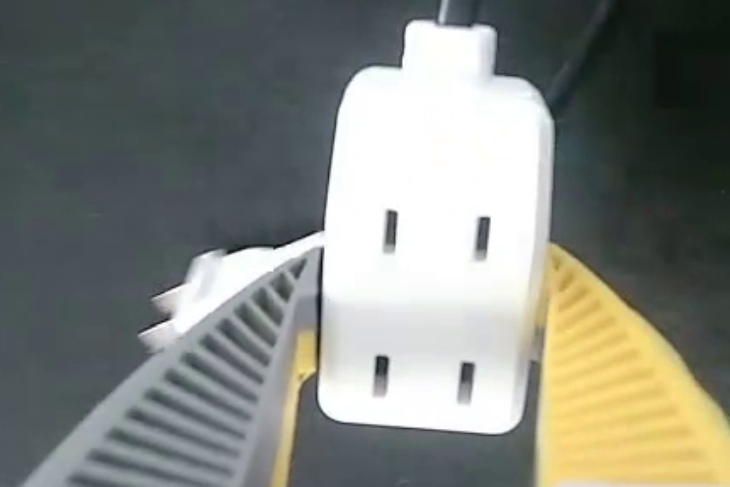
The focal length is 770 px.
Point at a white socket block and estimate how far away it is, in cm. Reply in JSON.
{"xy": [440, 170], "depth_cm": 10.8}
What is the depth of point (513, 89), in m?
0.110
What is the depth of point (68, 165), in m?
0.213
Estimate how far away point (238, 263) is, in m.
0.184
